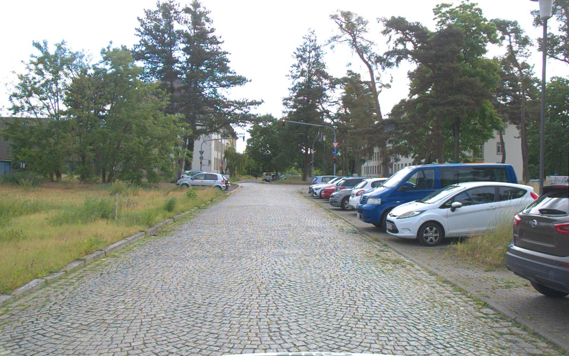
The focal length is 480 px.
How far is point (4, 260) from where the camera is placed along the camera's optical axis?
7.60 metres

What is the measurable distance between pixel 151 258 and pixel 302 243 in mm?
3517

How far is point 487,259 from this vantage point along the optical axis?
927 cm

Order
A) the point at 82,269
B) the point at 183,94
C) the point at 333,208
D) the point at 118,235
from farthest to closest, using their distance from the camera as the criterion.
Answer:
the point at 183,94, the point at 333,208, the point at 118,235, the point at 82,269

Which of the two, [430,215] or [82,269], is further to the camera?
[430,215]

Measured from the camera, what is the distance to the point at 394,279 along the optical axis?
7.41m

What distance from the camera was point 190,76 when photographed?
51890 mm

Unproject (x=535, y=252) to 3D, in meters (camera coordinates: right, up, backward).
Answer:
(3.06, -0.91, -5.96)

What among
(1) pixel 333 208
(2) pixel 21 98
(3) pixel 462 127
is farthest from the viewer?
(3) pixel 462 127

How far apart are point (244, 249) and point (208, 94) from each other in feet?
171

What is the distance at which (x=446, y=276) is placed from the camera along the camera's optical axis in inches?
310

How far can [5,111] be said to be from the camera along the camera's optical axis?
33009mm

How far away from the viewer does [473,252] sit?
989 cm

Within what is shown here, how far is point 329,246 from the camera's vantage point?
10.7 meters

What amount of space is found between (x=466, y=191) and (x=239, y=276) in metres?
6.82

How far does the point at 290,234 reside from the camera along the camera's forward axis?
1253 centimetres

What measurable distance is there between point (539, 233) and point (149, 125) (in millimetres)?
31682

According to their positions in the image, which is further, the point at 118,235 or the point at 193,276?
the point at 118,235

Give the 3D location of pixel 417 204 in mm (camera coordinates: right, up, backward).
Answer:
(3215, -705, -12011)

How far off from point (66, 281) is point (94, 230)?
15.6ft

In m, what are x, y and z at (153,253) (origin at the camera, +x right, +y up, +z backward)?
(-2.70, -1.49, -9.57)

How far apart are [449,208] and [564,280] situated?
6246 millimetres

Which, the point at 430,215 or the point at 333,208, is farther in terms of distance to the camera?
the point at 333,208
